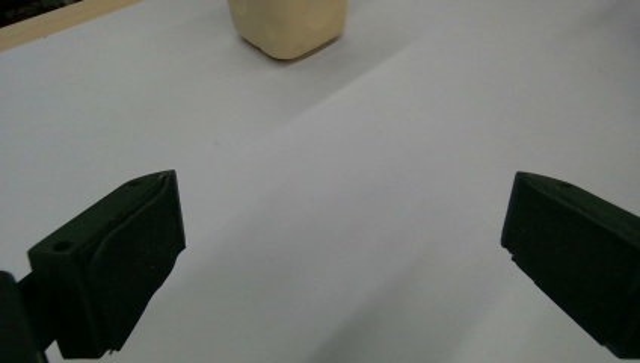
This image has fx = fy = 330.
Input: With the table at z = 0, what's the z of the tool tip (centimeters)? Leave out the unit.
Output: 7.5
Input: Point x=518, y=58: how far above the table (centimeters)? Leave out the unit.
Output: 0.0
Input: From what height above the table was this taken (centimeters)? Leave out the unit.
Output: 16.7
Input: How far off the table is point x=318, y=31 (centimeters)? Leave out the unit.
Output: 2.1
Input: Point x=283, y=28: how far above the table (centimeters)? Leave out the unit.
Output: 3.3
